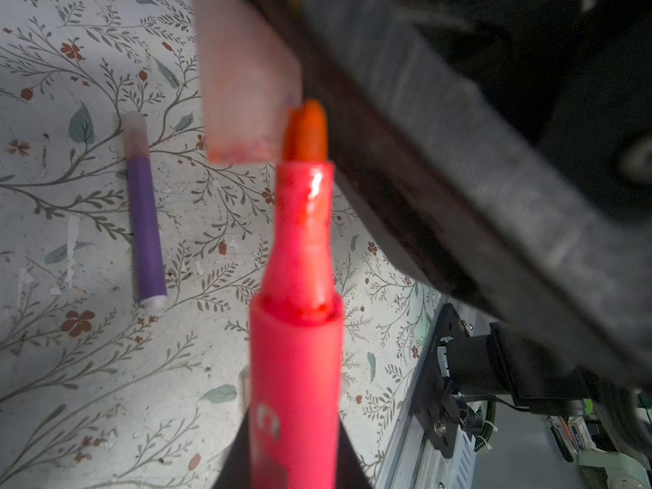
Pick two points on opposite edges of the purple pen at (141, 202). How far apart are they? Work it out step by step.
Physical span ≈ 13.6 cm
Opposite edges: (130, 112), (154, 309)
Apparent span = √((154 - 130)² + (309 - 112)²) = 198 px
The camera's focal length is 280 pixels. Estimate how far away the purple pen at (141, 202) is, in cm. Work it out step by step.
Distance = focal length · physical span / apparent span = 280 · 13.6 / 198 = 19.2 cm
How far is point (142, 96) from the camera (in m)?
0.229
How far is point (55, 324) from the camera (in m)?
0.148
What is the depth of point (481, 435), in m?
0.374
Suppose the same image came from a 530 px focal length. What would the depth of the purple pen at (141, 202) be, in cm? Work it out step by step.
Distance = focal length · physical span / apparent span = 530 · 13.6 / 198 = 36.4 cm
